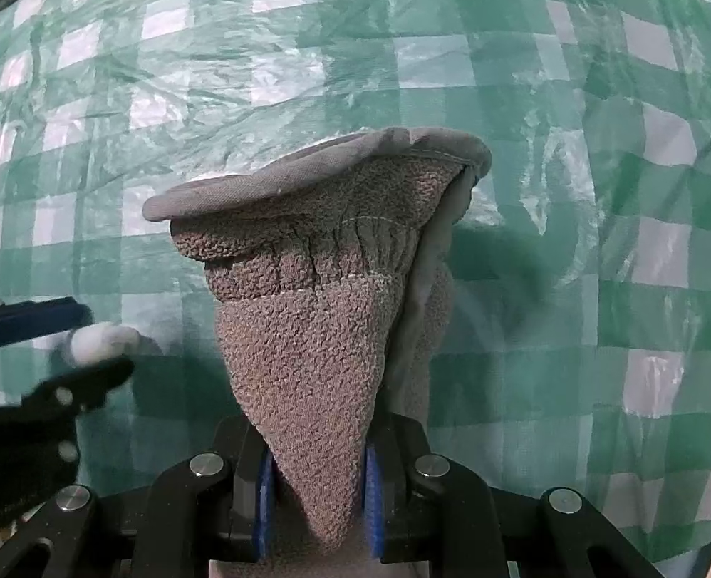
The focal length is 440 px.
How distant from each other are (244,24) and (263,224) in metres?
0.161

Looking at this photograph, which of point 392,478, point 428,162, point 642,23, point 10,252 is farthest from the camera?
point 10,252

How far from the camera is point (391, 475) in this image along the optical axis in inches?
3.13

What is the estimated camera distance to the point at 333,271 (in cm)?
10.0

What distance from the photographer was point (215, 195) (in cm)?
9.3

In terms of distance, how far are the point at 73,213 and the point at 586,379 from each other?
10.52 inches

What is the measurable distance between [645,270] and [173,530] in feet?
0.644

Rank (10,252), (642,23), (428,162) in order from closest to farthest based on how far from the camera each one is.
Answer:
1. (428,162)
2. (642,23)
3. (10,252)

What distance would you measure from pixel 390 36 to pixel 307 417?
6.98 inches

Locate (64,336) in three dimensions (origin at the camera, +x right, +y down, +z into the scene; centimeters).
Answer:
(-15.7, 2.7, 20.0)

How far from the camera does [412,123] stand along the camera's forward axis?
0.183m

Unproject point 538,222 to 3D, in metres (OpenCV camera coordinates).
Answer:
(0.077, -0.027, 0.172)

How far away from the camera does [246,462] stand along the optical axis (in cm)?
8.3

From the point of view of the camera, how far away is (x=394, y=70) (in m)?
0.185

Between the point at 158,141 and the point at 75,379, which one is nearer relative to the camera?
the point at 75,379

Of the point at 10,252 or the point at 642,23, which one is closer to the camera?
the point at 642,23

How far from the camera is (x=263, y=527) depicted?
0.231 ft

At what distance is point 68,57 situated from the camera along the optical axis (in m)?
0.209

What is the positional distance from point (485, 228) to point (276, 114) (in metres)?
0.107

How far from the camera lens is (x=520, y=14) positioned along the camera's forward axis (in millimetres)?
178

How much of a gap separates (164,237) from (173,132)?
0.054 m

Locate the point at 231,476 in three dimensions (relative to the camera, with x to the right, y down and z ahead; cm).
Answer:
(-2.4, 3.7, 7.8)

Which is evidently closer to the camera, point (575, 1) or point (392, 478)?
point (392, 478)
